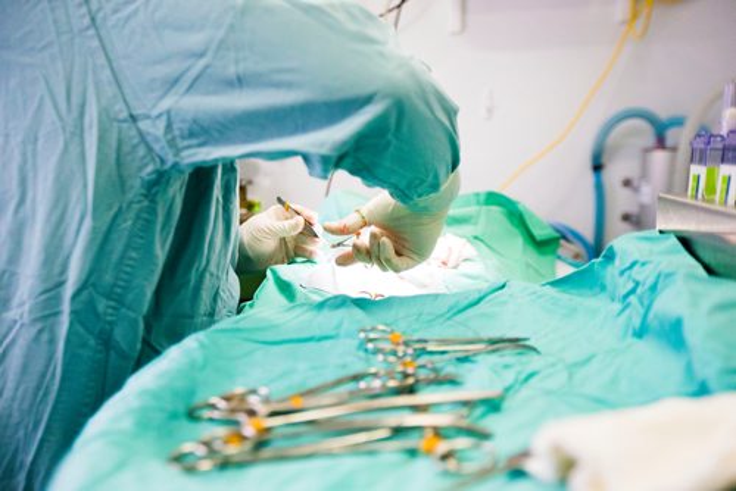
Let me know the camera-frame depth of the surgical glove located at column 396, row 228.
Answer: 72.3 cm
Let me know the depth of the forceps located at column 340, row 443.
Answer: 39.0 cm
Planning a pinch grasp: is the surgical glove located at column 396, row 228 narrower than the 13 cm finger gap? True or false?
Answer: True
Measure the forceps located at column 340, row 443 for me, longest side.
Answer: 19.6 cm
